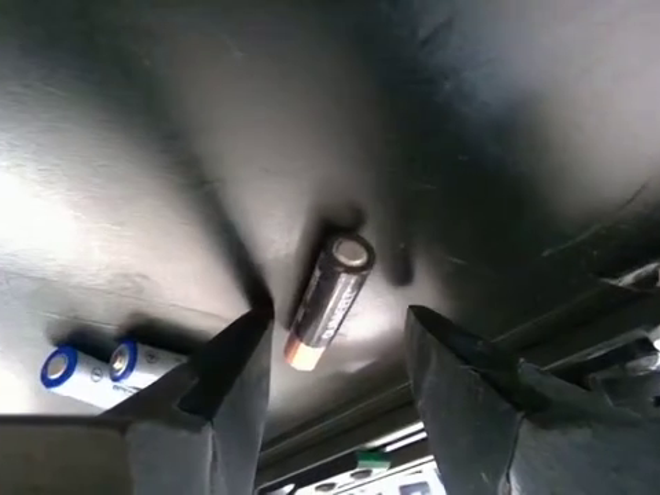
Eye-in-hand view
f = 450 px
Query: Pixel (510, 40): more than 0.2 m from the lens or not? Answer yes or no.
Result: no
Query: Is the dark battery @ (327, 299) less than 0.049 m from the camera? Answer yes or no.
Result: no
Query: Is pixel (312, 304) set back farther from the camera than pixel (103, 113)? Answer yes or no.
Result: yes
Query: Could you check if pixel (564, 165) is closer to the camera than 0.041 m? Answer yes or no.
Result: no
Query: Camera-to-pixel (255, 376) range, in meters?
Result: 0.087 m
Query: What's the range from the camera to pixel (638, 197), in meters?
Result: 0.103 m
